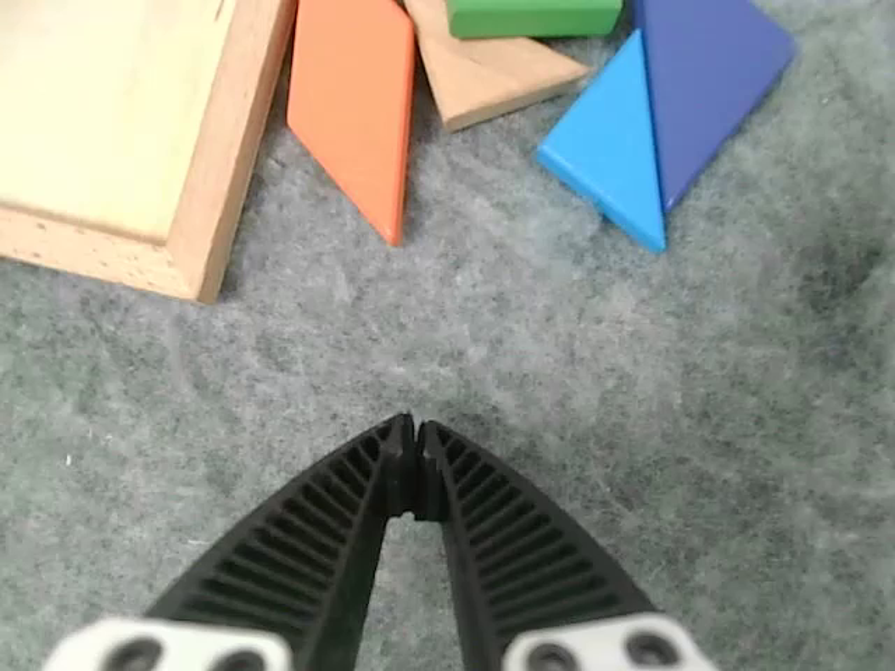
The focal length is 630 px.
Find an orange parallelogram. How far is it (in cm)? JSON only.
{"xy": [353, 62], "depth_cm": 13.3}
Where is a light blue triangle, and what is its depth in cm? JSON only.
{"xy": [597, 150], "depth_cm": 13.1}
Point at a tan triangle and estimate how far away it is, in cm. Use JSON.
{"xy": [483, 80], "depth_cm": 13.5}
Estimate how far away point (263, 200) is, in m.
0.140
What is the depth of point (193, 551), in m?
0.133
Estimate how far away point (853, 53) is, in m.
0.140
